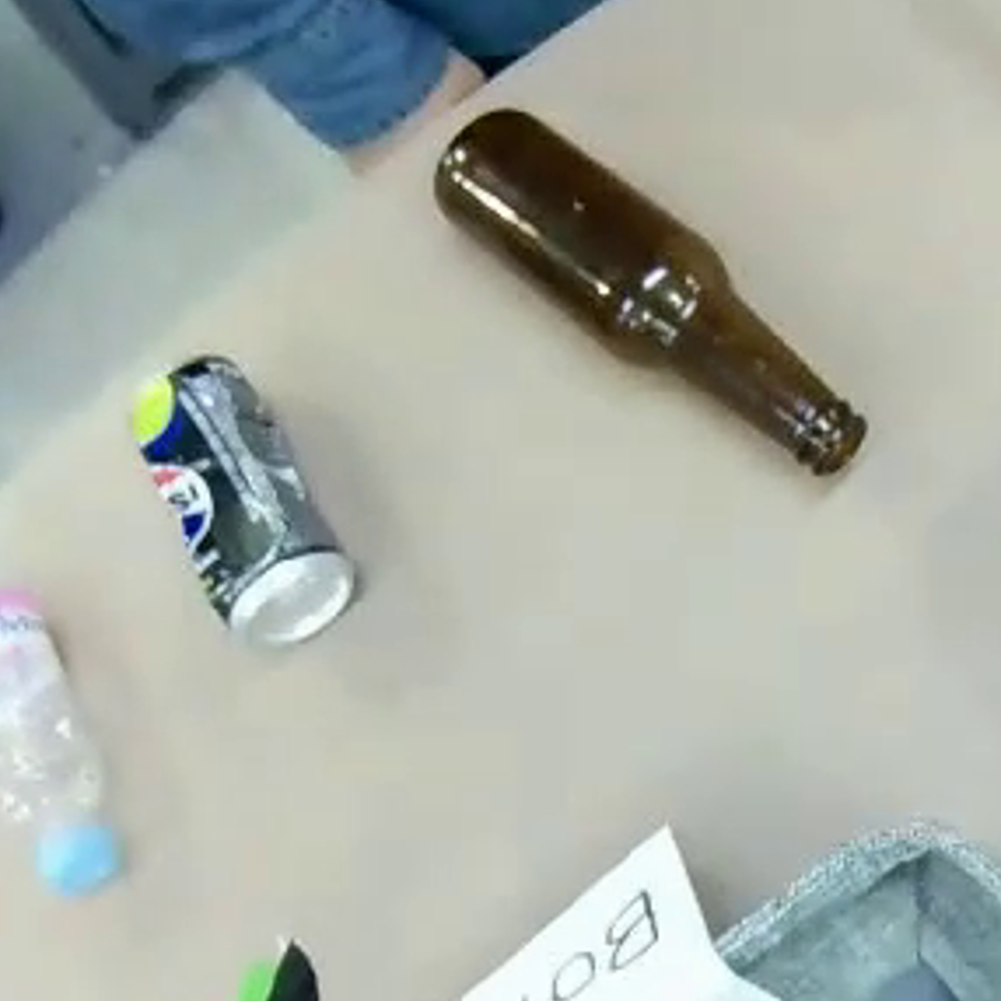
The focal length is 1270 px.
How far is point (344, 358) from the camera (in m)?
0.509
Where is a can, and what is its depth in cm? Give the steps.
Pixel: (267, 558)
Edges: (183, 534), (299, 475)
Size in the image = √((299 - 183)² + (534 - 475)²) = 130 px
True size ≈ 5.0 cm
Depth = focal length × true size / size in the image = 1270 × 5.0 / 130 = 48.8 cm
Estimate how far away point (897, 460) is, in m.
0.438
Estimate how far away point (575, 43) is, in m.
0.505
